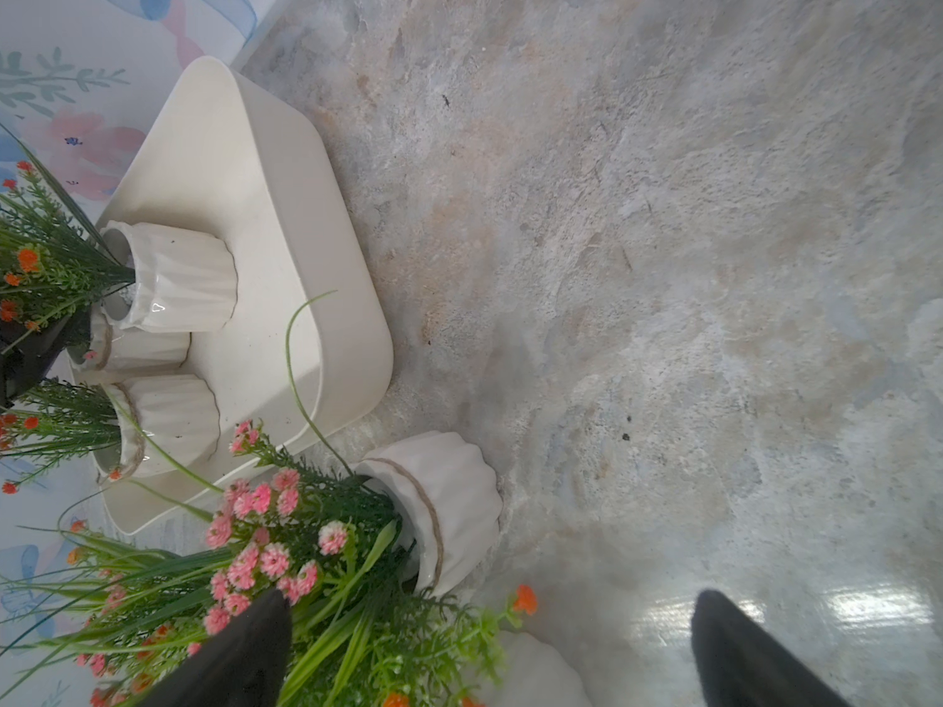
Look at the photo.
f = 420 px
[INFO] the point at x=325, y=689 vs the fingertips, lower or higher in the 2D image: lower
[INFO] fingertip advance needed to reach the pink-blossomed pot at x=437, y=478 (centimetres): 14
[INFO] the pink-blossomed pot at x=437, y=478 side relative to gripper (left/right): left
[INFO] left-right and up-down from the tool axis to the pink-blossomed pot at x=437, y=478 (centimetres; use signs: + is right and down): [-4, 8]
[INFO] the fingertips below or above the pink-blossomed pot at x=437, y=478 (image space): below
